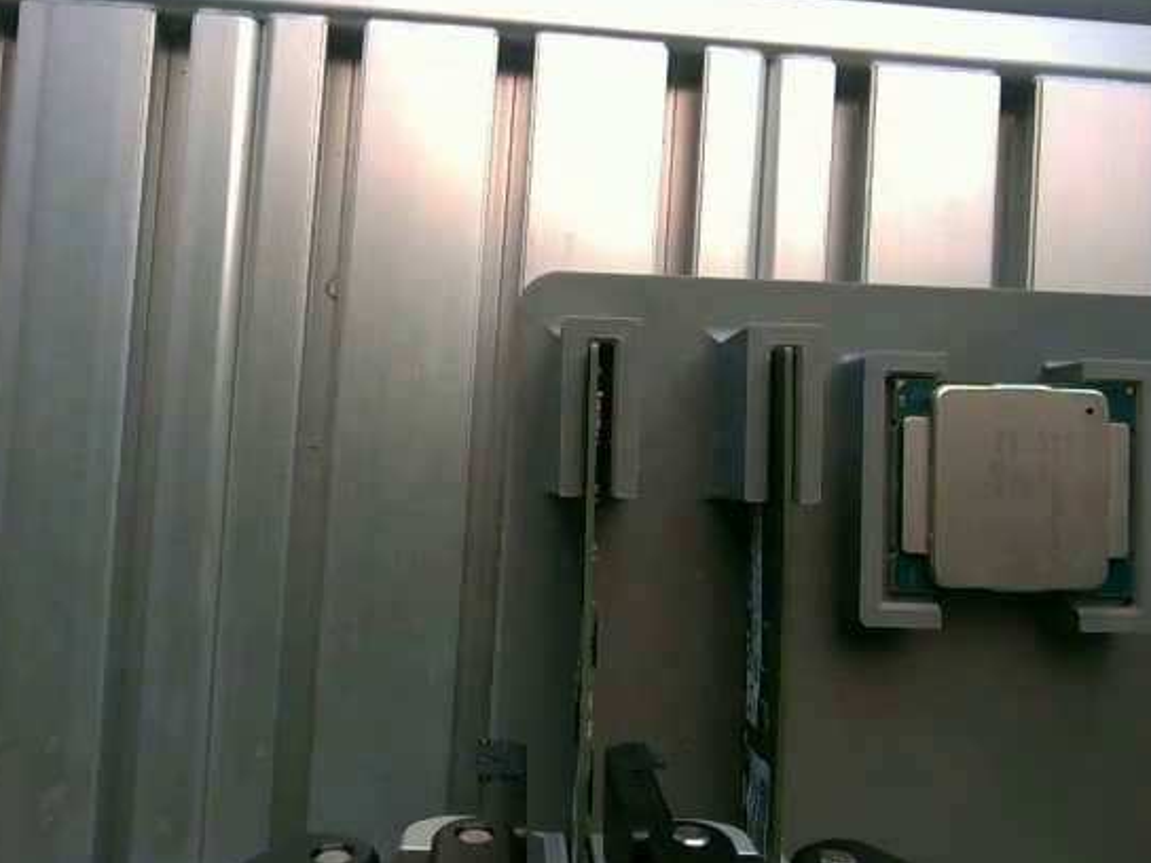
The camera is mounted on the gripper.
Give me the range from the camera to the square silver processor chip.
0.17 meters.
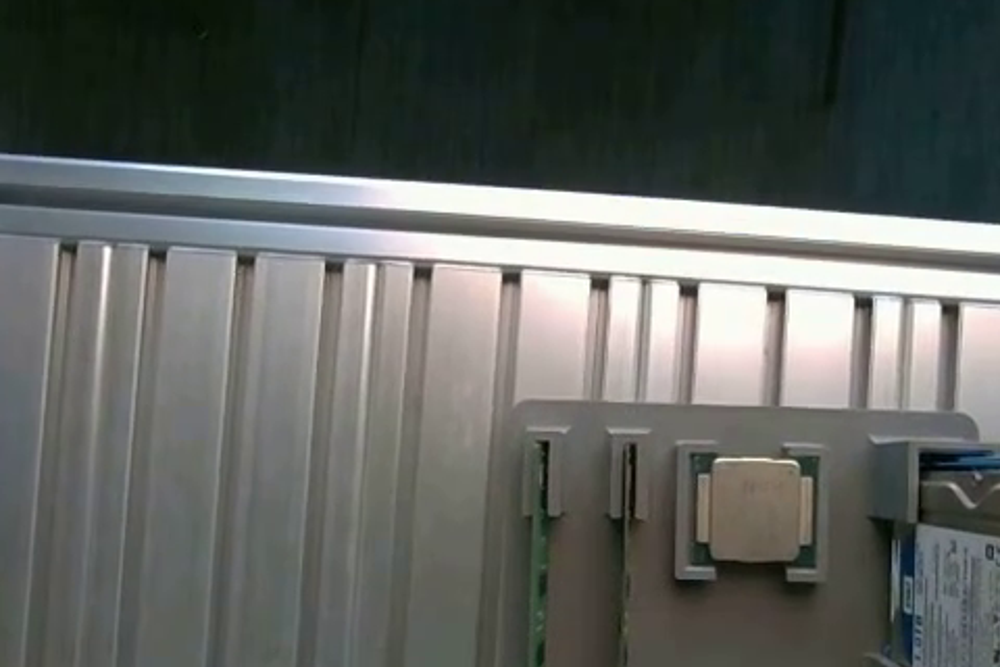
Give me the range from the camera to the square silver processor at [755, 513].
0.35 meters.
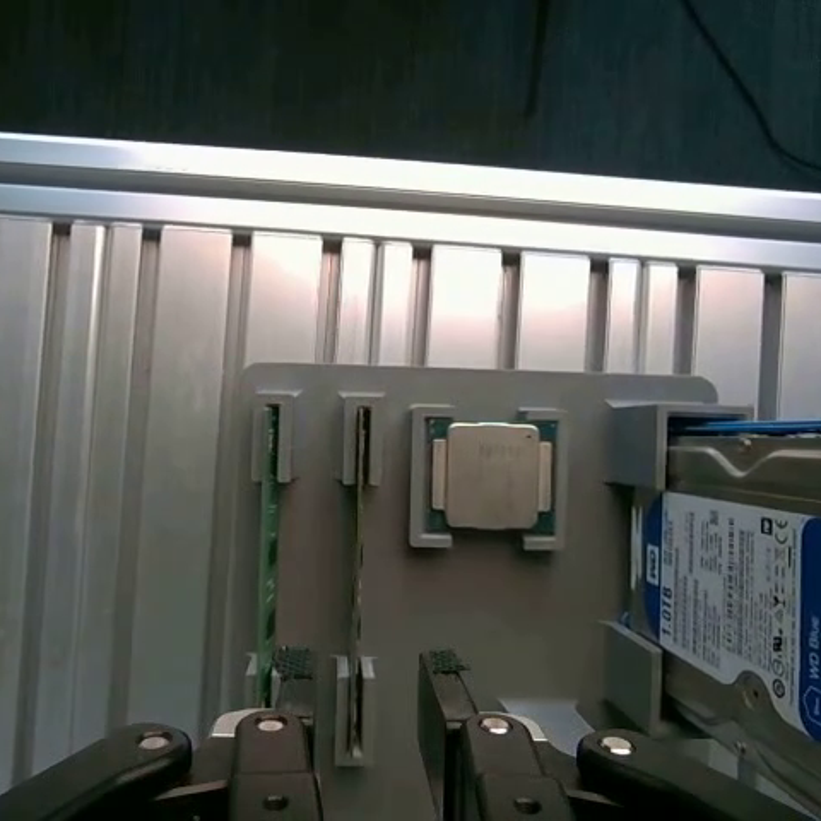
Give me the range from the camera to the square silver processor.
0.28 meters.
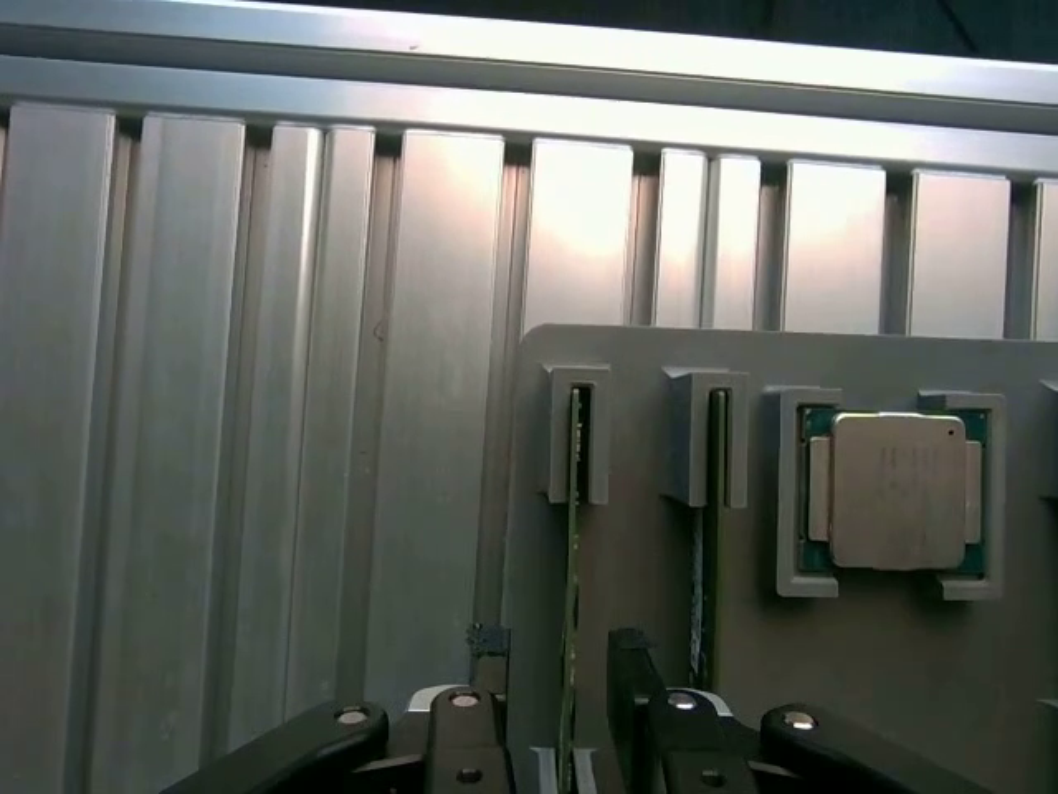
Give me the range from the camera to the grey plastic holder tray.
0.19 meters.
